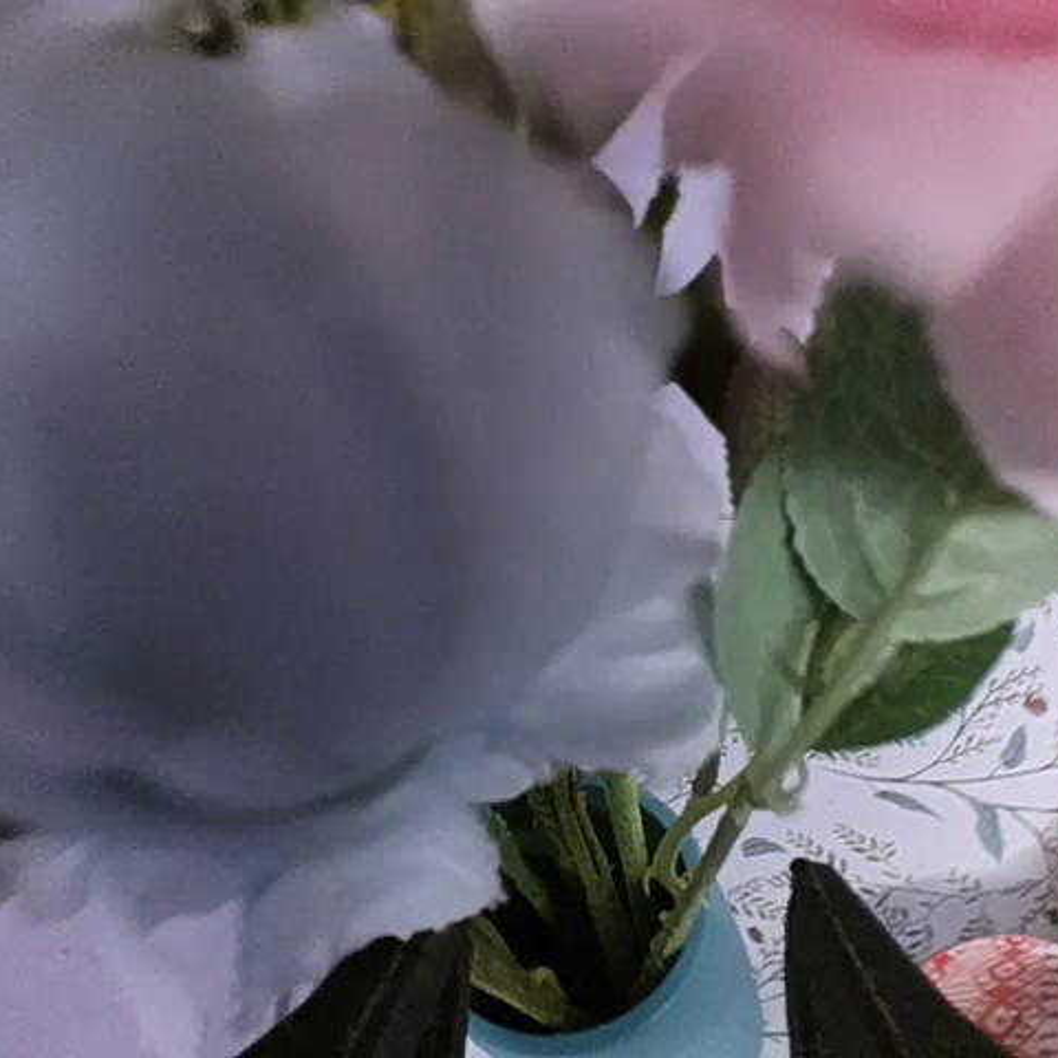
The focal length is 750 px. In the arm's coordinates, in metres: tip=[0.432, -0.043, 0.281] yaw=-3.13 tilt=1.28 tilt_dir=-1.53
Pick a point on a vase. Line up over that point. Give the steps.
Vase: at (702, 1012)
Where the gripper would land: (658, 987)
Error right in the picture ≈ 0.008 m
Error up in the picture ≈ -0.002 m
Picture right, in the arm's axes = (cos(yaw), sin(yaw)) = (cos(-3.13), sin(-3.13)) = (-1.000, -0.012)
Picture up, in the arm's axes = (-sin(yaw), cos(yaw)) = (0.012, -1.000)
Move = error right × picture right + error up × picture up = 0.008 × (-1.000, -0.012) + (-0.002) × (0.012, -1.000) = (-0.008, 0.002) m
Goal = tip + move = (0.432, -0.043) + (-0.008, 0.002) = (0.424, -0.041) m
Distance to move = √((-0.008)² + 0.002²) = 0.008 m
Lined up to begin with (within 0.02 m)? 0.008 < 0.02, so yes
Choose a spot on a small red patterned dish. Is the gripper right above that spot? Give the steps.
Small red patterned dish: at (1015, 986)
Where the gripper would land: (658, 987)
Error right in the picture ≈ 0.138 m
Error up in the picture ≈ 0.013 m
Picture right, in the arm's axes = (cos(yaw), sin(yaw)) = (cos(-3.13), sin(-3.13)) = (-1.000, -0.012)
Picture up, in the arm's axes = (-sin(yaw), cos(yaw)) = (0.012, -1.000)
Move = error right × picture right + error up × picture up = 0.138 × (-1.000, -0.012) + 0.013 × (0.012, -1.000) = (-0.138, -0.015) m
Goal = tip + move = (0.432, -0.043) + (-0.138, -0.015) = (0.294, -0.058) m
Distance to move = √((-0.138)² + (-0.015)²) = 0.139 m
Lined up (within 0.02 m)? 0.139 ≥ 0.02, so no
